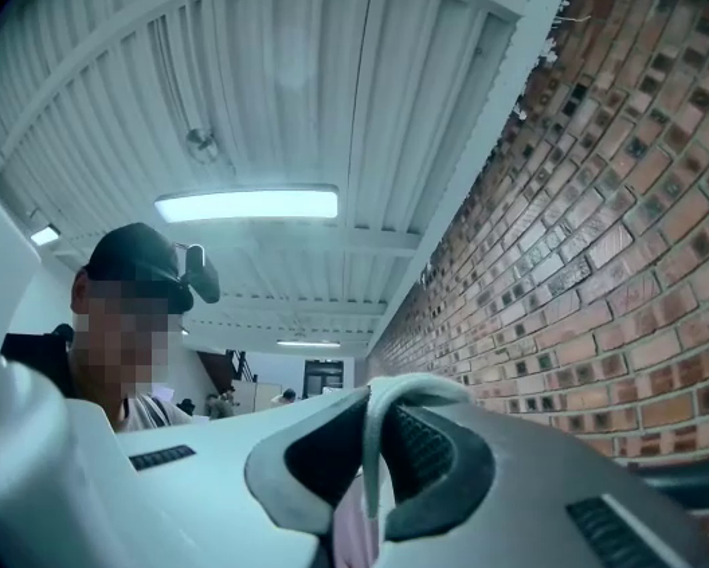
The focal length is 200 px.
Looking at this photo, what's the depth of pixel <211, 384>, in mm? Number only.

5534

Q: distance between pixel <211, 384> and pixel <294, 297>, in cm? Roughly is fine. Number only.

554

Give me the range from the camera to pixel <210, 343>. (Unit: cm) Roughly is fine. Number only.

416

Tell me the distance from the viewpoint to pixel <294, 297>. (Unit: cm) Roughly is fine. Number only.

290

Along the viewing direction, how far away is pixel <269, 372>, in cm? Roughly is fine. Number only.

594

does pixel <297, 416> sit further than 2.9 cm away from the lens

Yes.

